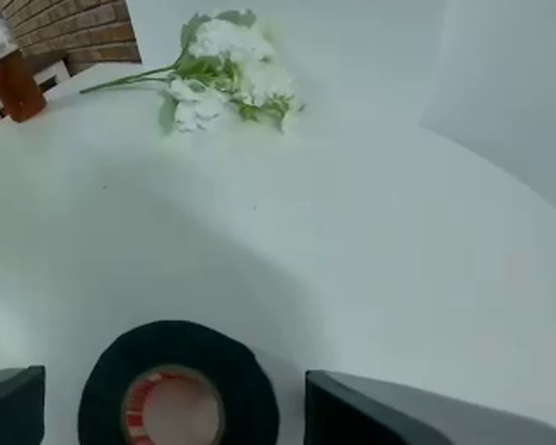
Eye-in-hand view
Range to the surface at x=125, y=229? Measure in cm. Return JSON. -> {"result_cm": 15.5}
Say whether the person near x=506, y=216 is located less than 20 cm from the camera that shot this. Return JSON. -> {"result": null}
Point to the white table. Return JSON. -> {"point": [142, 225]}
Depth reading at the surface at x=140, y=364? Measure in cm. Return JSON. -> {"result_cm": 7.2}
